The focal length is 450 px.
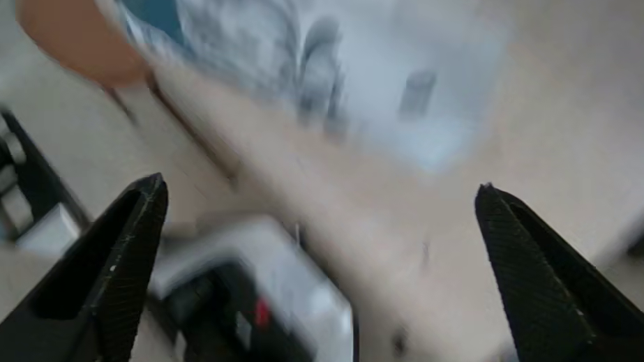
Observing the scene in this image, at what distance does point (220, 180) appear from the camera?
1261 millimetres

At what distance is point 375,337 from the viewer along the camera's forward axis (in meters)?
0.992

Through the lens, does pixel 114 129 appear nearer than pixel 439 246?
No

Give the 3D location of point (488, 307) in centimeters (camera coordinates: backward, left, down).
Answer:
(-27.3, -9.9, 7.6)

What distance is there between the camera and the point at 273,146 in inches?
13.10

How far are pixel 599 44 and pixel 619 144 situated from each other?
2.72 inches

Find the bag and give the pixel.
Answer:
[325, 58]

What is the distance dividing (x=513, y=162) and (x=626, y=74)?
0.088 metres

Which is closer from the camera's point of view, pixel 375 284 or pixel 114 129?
pixel 375 284

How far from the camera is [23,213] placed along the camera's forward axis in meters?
0.563

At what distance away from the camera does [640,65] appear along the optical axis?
300mm

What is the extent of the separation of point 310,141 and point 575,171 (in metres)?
0.170

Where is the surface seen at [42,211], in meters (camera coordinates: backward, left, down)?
(-0.554, 0.363, 0.039)

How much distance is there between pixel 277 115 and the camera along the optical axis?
0.342 meters

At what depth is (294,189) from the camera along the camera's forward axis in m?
0.320

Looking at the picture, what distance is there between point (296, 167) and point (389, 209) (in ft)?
0.240

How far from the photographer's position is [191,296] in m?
0.925
